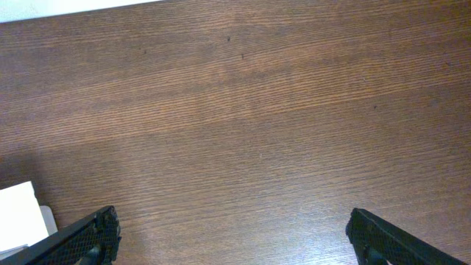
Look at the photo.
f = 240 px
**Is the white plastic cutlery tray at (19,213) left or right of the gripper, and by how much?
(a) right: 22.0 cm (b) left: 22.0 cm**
(b) left: 22.0 cm

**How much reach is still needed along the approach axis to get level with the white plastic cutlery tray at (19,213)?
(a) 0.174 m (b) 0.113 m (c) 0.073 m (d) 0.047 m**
(b) 0.113 m

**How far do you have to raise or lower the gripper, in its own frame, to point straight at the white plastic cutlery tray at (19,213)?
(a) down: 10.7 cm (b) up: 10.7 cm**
(a) down: 10.7 cm

